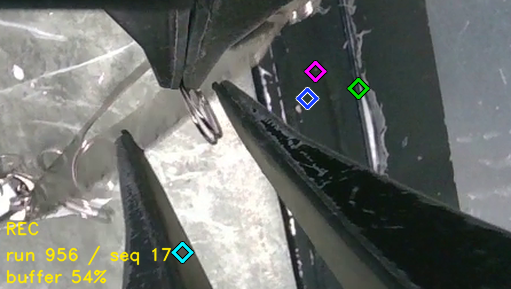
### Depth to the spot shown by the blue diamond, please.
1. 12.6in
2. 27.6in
1.

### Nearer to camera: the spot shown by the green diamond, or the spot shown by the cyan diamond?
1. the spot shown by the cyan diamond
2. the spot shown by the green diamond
1.

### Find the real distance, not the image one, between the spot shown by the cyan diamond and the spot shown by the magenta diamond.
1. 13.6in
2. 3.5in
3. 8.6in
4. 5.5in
3.

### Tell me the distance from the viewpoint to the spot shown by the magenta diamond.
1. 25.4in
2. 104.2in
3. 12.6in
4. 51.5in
3.

